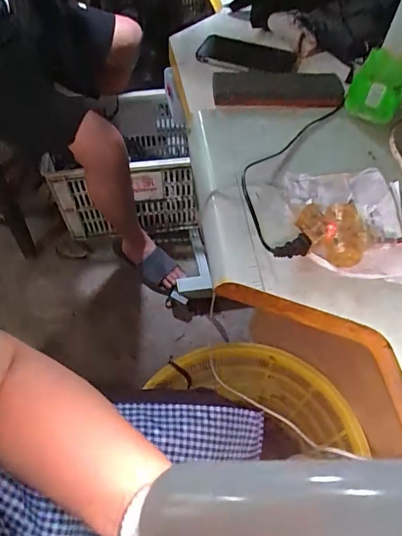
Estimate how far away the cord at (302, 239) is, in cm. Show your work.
Opposite edges: (338, 105), (304, 256)
Real size ≈ 20.0 cm
Apparent size = √((338 − 304)² + (256 − 105)²) = 155 px
Focal length ≈ 410 px
Depth = focal length × real size / apparent size = 410 × 20.0 / 155 = 52.9 cm
